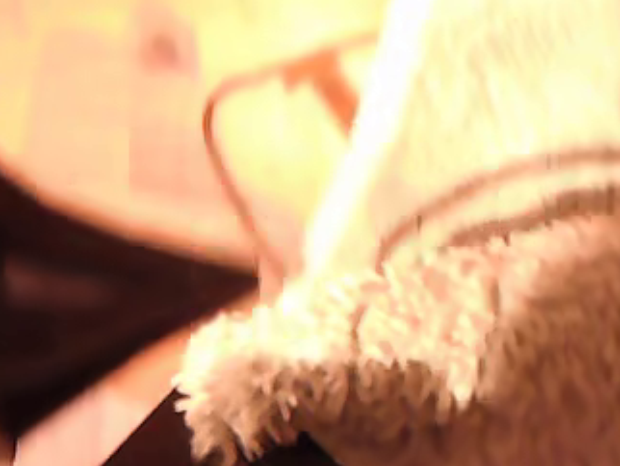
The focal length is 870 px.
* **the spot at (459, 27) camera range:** 9.0 in
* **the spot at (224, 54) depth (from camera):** 11.9 in
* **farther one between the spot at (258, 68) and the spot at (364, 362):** the spot at (258, 68)
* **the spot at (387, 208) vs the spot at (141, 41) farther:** the spot at (141, 41)
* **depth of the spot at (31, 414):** 8.8 in
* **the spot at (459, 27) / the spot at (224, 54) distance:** 3.9 in
